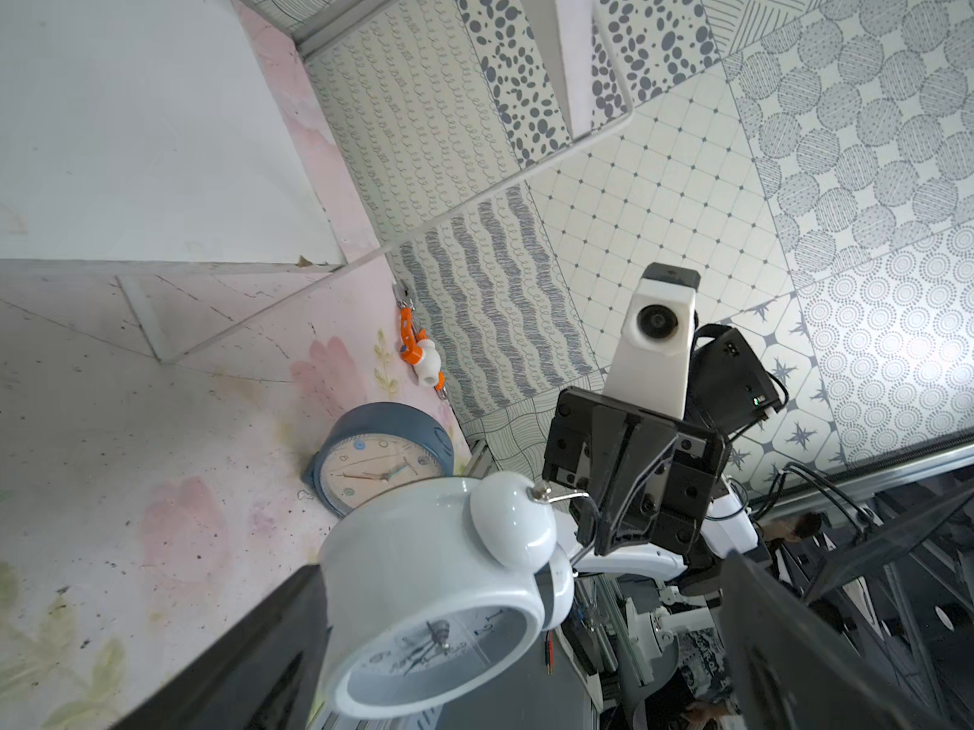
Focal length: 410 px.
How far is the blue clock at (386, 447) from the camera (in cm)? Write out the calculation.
True size: about 13.4 cm
Opposite edges: (303, 479), (441, 426)
Size in pixels = sqrt((441 - 303)^2 + (479 - 426)^2) = 148 px
Depth = focal length * true size / size in pixels = 410 * 13.4 / 148 = 37.1 cm
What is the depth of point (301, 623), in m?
0.084
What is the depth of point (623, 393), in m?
0.249
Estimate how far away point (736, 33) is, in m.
0.612
